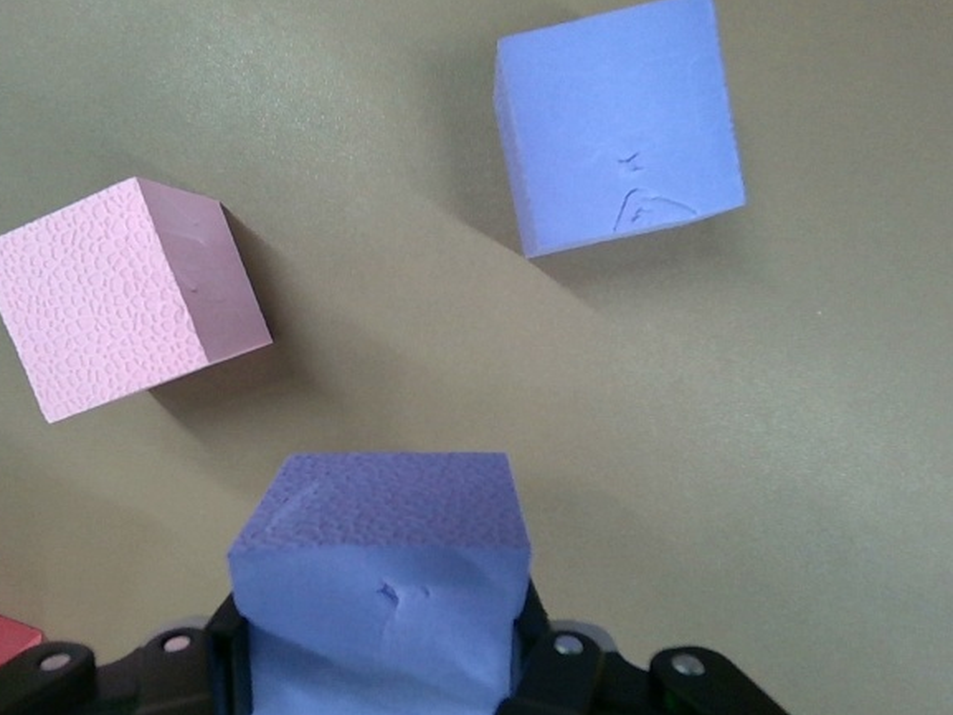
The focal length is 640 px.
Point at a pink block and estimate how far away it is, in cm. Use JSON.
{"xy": [118, 294], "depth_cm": 19.7}
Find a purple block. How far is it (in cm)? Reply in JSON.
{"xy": [377, 600], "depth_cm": 12.8}
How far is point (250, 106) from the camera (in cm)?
24.8
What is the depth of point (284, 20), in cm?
24.2
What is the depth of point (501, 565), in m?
0.125
